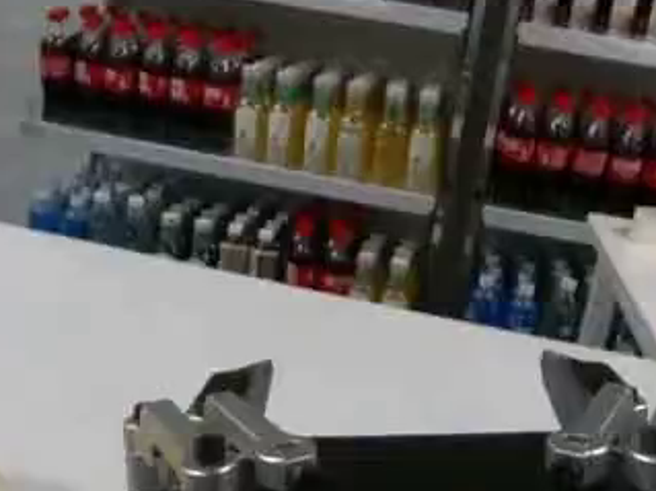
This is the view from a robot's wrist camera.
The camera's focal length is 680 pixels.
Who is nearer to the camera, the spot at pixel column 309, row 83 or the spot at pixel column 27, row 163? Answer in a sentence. Between the spot at pixel column 27, row 163 and the spot at pixel column 309, row 83, the nearer to the camera turns out to be the spot at pixel column 309, row 83.
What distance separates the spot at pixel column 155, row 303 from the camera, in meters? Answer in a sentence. Measured from the camera, the spot at pixel column 155, row 303 is 0.58 m away.
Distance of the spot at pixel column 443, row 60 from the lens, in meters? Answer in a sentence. The camera is separated from the spot at pixel column 443, row 60 by 1.61 m.
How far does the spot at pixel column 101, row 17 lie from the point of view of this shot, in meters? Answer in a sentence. From where the picture was taken, the spot at pixel column 101, row 17 is about 1.51 m away.
